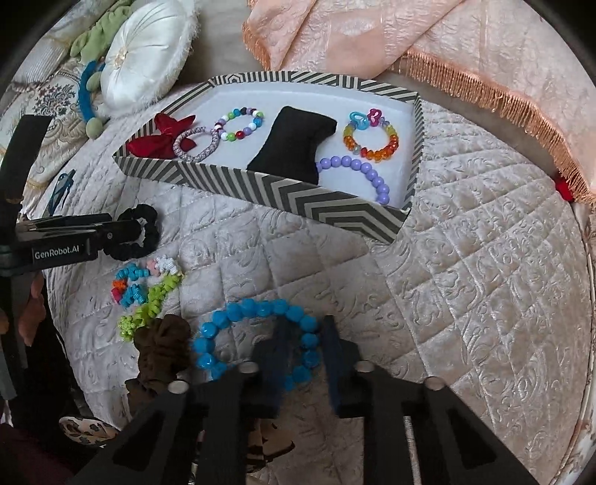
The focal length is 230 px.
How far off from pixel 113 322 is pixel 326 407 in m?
0.167

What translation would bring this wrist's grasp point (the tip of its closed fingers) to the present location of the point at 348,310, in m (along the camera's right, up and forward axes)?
(0.027, 0.010, 0.003)

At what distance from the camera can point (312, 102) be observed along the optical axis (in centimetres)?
25.1

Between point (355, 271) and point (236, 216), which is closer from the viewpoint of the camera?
point (355, 271)

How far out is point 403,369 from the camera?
0.367ft

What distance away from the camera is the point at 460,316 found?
0.122 meters

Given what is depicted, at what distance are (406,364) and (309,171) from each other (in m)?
0.141

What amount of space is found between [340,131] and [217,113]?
18.3 centimetres

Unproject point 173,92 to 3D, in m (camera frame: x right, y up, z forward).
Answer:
(-0.317, 0.429, 0.387)

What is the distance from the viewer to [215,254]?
15.6cm

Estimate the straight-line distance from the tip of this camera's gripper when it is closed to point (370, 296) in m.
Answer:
0.045

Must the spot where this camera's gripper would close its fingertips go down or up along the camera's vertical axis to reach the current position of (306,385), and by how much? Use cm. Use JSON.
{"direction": "down", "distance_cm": 2.8}

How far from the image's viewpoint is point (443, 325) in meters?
0.121

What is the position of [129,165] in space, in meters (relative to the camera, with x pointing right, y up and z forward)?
(-0.198, 0.115, 0.194)

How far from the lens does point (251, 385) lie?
0.234 feet

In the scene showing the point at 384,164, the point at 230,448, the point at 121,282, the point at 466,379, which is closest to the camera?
the point at 230,448

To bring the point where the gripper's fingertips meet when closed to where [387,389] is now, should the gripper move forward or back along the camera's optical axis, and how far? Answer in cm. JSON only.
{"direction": "back", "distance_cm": 6.5}

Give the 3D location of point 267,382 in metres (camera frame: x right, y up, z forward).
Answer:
(-0.012, -0.042, 0.074)

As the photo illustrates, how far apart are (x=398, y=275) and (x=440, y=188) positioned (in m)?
0.106

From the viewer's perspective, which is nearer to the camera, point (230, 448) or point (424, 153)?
point (230, 448)

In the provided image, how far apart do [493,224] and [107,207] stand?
41.5 cm

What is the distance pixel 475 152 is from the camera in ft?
0.656

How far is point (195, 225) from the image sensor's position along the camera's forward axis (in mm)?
171

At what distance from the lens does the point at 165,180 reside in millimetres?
195

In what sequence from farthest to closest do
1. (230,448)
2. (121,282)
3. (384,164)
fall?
1. (384,164)
2. (121,282)
3. (230,448)

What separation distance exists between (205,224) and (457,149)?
0.285 metres

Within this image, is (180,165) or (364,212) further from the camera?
(180,165)
